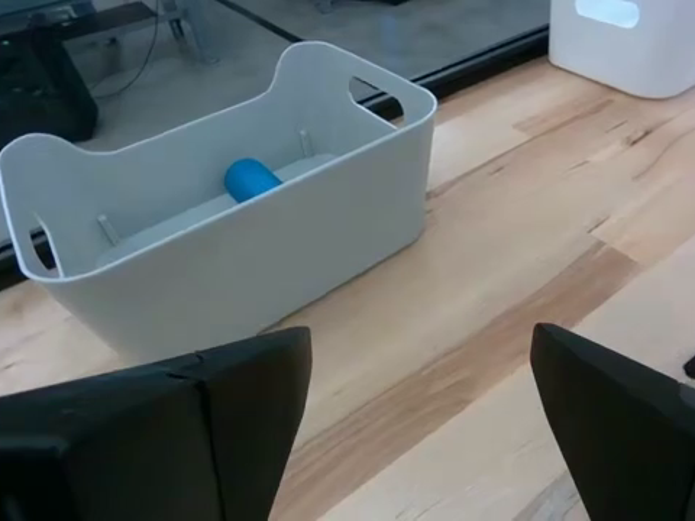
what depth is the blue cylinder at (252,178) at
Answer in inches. Roughly 12.3 inches.
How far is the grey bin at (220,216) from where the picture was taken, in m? Roughly 0.186 metres.
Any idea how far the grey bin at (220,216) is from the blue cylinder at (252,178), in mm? Roughly 133 millimetres.
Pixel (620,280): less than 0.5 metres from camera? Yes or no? Yes.
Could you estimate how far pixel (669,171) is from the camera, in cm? Roughly 29.9 centimetres.
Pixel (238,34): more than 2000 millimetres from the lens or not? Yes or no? Yes.
